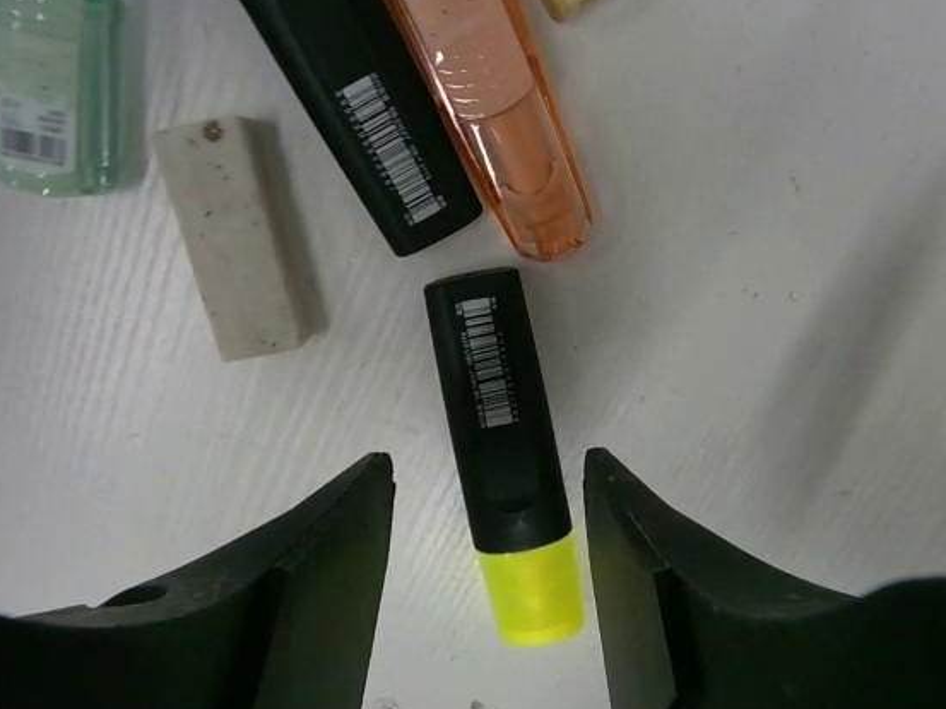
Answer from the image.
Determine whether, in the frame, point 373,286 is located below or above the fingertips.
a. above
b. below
a. above
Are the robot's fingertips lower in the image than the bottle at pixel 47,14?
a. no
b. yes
b. yes
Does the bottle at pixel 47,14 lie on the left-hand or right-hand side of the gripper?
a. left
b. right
a. left
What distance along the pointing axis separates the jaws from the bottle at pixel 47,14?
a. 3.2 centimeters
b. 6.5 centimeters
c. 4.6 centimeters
b. 6.5 centimeters
